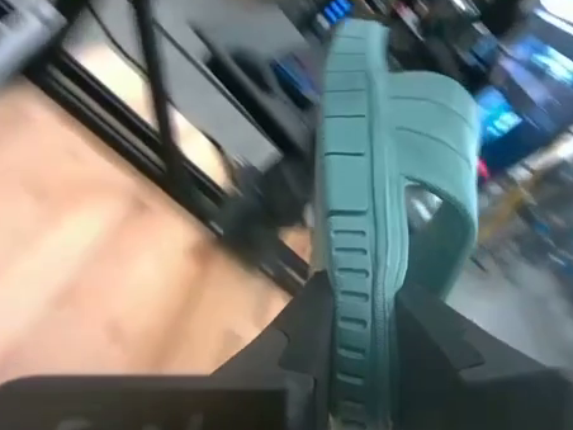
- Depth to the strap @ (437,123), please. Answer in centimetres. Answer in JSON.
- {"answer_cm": 11.7}
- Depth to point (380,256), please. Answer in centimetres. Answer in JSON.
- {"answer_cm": 9.1}
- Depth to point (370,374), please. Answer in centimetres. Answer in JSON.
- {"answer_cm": 8.6}
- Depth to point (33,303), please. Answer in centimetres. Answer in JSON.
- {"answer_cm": 41.4}
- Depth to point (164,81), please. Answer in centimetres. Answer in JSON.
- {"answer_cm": 53.1}
